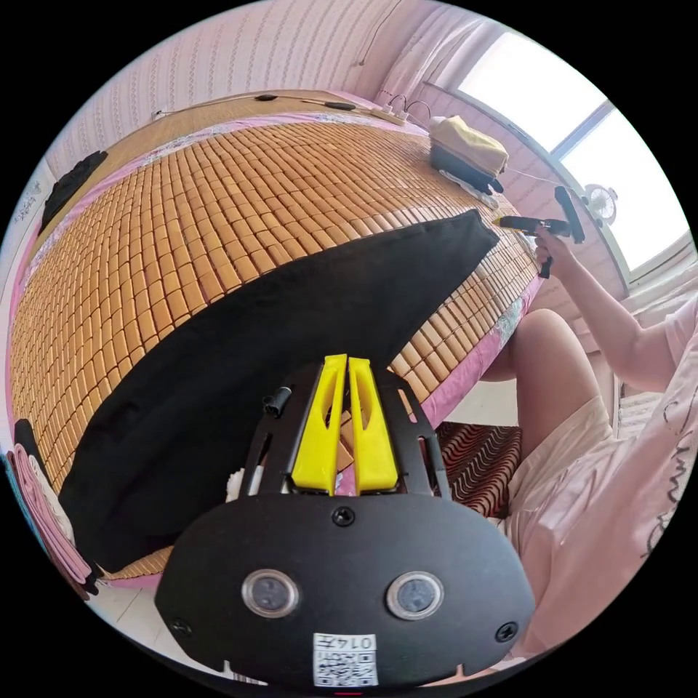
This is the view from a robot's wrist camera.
### camera to the striped rug at 472,465 distance pls
Round it.
0.35 m

### What's the distance to the spot at pixel 203,448 from the camera position? Round it.
0.17 m

### Can you measure the spot at pixel 486,291 to the striped rug at 472,465? Round it.
0.37 m

